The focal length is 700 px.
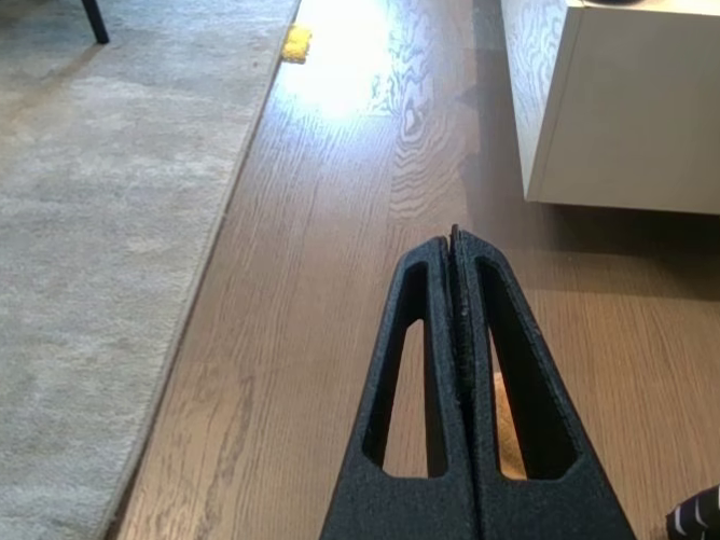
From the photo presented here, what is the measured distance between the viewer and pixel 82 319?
0.966 meters

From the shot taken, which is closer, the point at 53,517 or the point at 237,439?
the point at 53,517

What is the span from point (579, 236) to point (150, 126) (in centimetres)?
79.3

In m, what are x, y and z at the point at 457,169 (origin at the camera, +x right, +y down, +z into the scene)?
(0.173, -0.181, 1.237)

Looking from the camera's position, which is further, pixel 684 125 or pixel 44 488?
pixel 684 125

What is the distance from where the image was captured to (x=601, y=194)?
3.241ft

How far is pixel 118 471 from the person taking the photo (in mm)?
800

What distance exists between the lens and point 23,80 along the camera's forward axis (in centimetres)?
139.9

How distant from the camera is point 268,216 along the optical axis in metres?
1.137

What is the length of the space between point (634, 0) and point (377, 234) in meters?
0.498

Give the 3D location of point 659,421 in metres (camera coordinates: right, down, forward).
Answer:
(0.384, 0.195, 0.868)

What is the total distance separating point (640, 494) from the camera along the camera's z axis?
79.5 centimetres

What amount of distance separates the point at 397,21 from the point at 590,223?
775 millimetres

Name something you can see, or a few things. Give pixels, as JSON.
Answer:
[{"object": "cloth", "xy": [504, 433]}]

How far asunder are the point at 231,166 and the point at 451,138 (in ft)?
1.350

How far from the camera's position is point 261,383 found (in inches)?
35.55

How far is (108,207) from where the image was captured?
3.722 ft

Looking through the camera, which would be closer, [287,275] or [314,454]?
[314,454]
